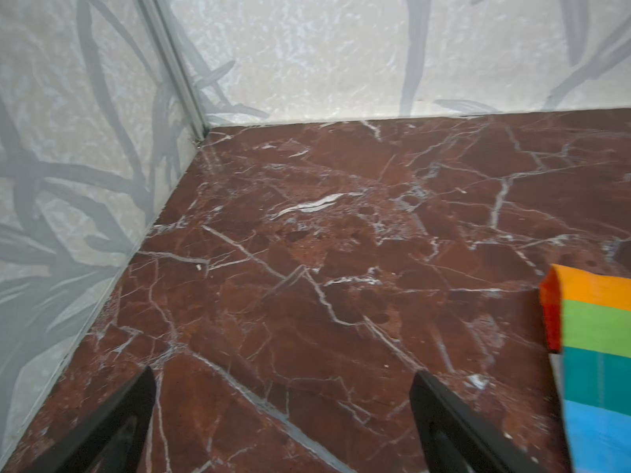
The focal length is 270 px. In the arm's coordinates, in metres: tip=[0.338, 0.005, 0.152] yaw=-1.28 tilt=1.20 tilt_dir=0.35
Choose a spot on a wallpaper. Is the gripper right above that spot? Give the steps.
Wallpaper: pixel (51, 150)
Spot straight below the gripper: (308, 440)
Offset right in the image ≈ -0.268 m
Offset up in the image ≈ 0.248 m
Image right, in the arm's axes = (cos(yaw), sin(yaw)) = (cos(-1.28), sin(-1.28)) = (0.287, -0.958)
Image up, in the arm's axes = (-sin(yaw), cos(yaw)) = (0.958, 0.287)
Move = offset right × image right + offset up × image up = -0.268 × (0.287, -0.958) + 0.248 × (0.958, 0.287) = (0.161, 0.328) m
New position = tip + move = (0.338, 0.005) + (0.161, 0.328) = (0.499, 0.333) m
Distance to move = √(0.161² + 0.328²) = 0.365 m
Lined up (within 0.02 m)? 0.365 ≥ 0.02, so no
